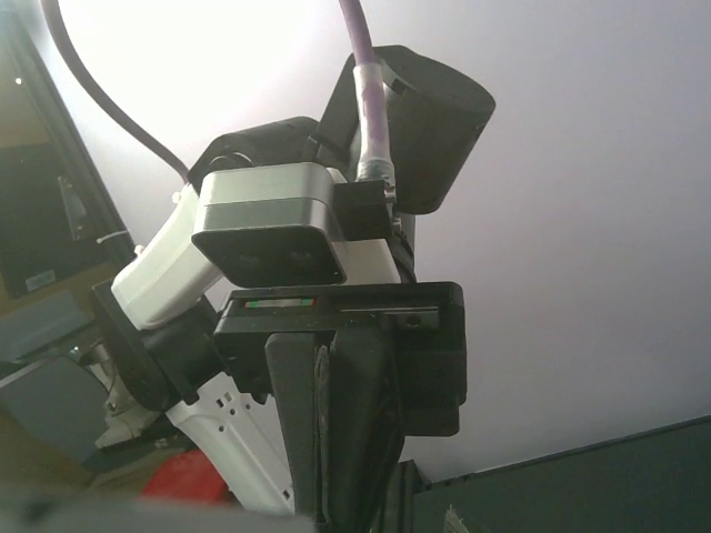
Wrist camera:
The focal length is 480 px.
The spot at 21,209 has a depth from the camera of 73.8 cm.
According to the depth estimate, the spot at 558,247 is 65.1 cm from the camera.
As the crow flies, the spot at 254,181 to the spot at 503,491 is 63.9 cm.
